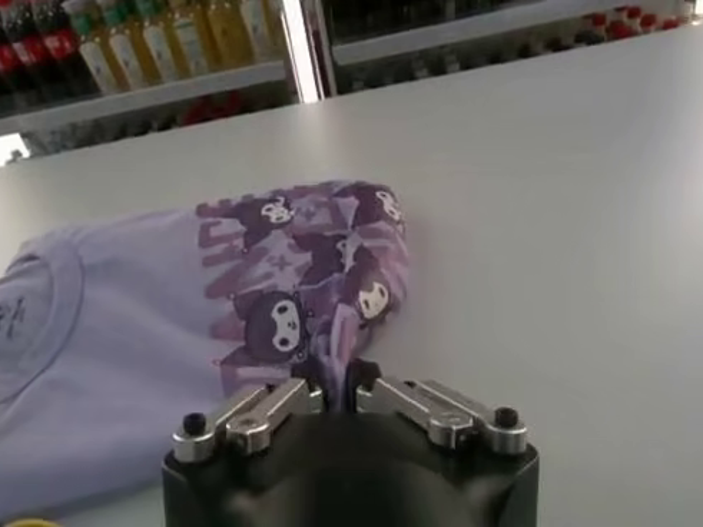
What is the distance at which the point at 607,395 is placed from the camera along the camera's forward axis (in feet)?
0.69

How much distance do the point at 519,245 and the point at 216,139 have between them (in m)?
0.35

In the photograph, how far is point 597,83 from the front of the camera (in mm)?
451

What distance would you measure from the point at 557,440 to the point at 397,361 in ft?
0.26

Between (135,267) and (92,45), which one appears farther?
(92,45)

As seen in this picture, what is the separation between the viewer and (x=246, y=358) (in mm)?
240

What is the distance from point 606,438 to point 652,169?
215mm

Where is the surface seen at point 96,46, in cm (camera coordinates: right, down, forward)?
(-54.4, -46.2, 97.9)

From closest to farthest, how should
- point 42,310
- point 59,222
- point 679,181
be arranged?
point 42,310 < point 679,181 < point 59,222

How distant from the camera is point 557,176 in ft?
1.13

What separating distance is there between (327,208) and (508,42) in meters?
1.12

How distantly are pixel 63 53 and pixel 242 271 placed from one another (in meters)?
1.02

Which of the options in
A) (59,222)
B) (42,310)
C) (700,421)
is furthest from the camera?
(59,222)

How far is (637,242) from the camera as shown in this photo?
279mm

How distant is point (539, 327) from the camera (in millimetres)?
245

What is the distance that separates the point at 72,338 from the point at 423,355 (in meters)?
0.19

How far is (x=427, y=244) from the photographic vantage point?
0.31 metres

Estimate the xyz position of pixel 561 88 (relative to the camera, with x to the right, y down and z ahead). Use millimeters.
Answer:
(196, -164, 456)

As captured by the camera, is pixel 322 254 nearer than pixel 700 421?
No

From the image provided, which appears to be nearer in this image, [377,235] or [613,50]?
[377,235]

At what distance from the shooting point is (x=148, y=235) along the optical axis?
0.954 ft

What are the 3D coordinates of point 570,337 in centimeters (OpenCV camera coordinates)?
(10.6, 3.6, 23.7)

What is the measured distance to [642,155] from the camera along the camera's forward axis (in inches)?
13.62
